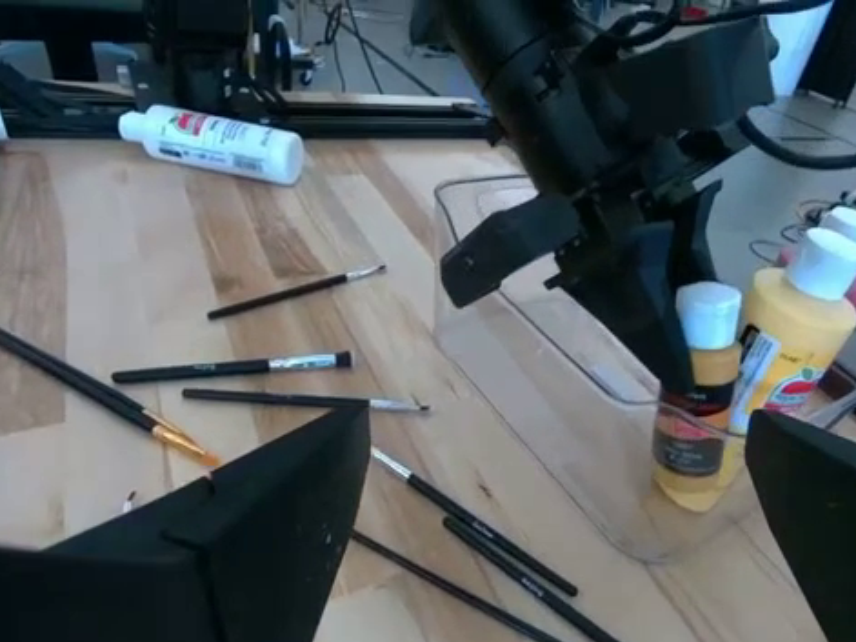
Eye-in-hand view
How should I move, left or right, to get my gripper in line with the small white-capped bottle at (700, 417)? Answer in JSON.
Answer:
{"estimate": "right"}
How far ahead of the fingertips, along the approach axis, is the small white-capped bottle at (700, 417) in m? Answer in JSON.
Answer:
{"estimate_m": 0.143}
